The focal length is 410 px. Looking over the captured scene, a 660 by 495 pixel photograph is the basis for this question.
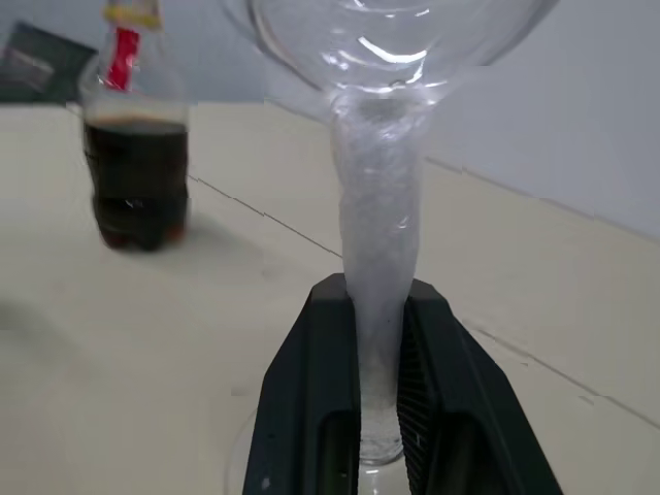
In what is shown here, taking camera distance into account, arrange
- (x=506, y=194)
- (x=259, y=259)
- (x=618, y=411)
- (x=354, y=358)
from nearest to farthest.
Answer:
(x=354, y=358) → (x=618, y=411) → (x=259, y=259) → (x=506, y=194)

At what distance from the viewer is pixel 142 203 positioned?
10.46 inches

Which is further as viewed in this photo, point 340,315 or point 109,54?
point 109,54

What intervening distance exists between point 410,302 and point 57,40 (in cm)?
104.9

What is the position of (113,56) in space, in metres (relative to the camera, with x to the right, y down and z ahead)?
(-0.125, -0.115, 0.238)

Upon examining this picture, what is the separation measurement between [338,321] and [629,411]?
25.7 centimetres

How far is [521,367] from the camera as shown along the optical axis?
0.253m

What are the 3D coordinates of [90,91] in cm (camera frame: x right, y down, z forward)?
(-14.1, -9.6, 24.1)

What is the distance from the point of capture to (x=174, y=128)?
10.68 inches

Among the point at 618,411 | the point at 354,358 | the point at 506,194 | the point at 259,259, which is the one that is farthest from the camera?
the point at 506,194

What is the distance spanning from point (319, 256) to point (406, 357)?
258 millimetres

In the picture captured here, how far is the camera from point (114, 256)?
28.5 cm

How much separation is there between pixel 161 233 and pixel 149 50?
0.118 meters

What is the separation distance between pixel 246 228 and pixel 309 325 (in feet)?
0.958

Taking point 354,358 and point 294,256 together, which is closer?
point 354,358

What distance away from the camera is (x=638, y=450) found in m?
0.211

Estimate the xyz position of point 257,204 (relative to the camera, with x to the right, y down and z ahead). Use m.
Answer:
(-0.067, -0.045, 0.400)

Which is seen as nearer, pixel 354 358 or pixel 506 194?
pixel 354 358

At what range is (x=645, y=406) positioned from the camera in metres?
0.243

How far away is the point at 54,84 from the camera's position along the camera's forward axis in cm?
82.3

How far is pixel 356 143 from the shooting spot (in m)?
0.073

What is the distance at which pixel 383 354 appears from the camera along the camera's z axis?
78 mm

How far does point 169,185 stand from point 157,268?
5.8 cm
